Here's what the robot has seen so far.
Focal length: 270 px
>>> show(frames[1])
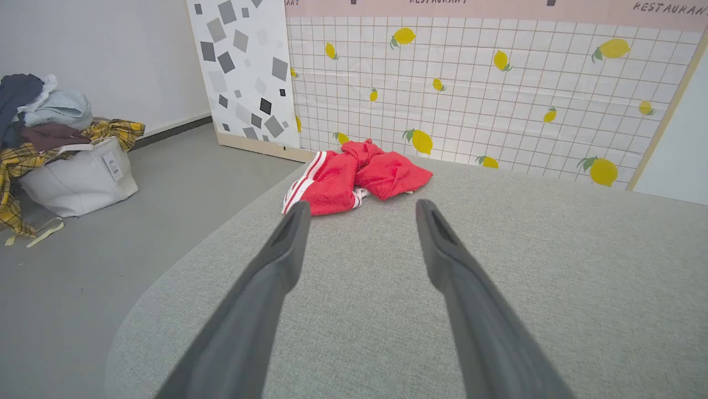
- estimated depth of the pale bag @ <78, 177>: 92.3 cm
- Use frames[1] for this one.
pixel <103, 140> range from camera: 97.7 cm
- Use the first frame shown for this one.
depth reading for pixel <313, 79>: 108.8 cm
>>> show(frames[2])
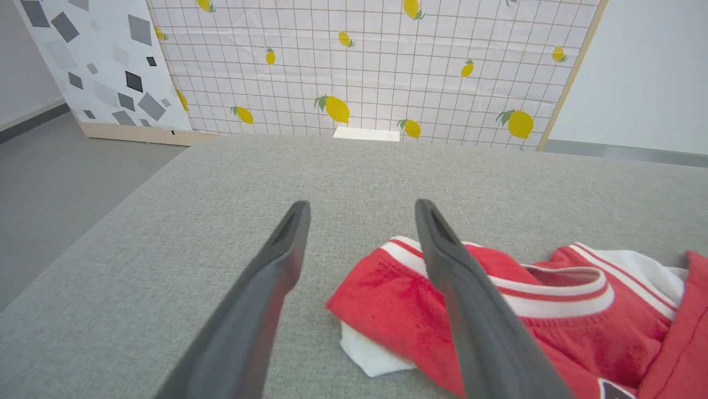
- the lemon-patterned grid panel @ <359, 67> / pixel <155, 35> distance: 65.1 cm
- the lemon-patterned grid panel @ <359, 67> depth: 80.7 cm
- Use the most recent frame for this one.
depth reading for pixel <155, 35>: 82.0 cm
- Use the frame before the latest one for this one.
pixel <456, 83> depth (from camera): 89.5 cm
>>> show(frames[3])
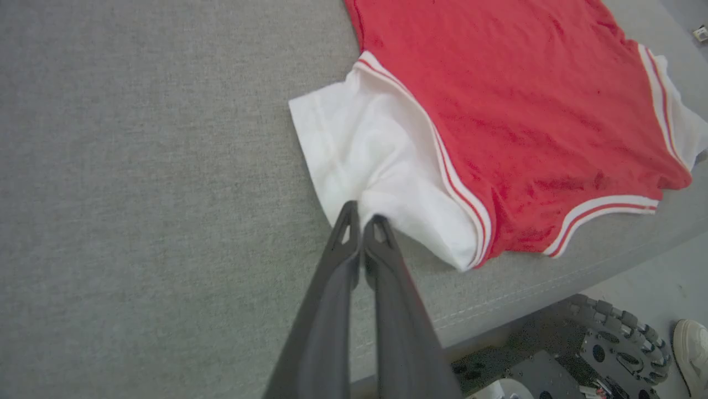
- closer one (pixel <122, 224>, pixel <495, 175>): pixel <122, 224>
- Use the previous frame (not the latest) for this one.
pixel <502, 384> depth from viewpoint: 5.0 cm
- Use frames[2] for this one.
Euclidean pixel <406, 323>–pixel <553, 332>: 7.9 cm
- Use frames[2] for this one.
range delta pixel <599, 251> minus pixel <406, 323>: 5.8 cm
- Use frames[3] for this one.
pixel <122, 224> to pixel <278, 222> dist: 7.4 cm
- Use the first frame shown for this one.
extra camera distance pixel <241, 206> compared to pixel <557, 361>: 83.0 cm
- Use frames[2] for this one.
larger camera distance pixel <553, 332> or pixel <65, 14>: pixel <65, 14>
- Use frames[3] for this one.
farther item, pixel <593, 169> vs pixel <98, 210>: pixel <593, 169>
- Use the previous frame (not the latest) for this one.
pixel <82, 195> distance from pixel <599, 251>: 129.1 cm
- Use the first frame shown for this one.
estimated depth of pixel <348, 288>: 26.9 cm
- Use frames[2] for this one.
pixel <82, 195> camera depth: 86.8 cm
